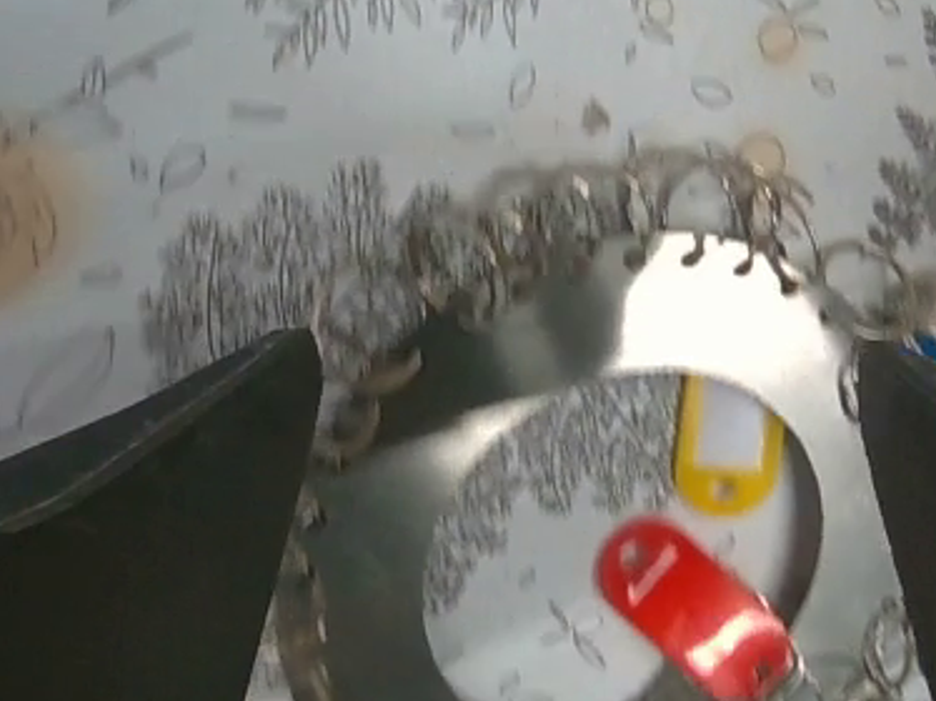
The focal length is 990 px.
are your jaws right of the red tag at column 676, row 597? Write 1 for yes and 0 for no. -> 0
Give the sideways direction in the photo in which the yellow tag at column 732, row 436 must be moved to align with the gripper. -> left
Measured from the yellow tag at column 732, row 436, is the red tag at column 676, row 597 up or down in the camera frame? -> down
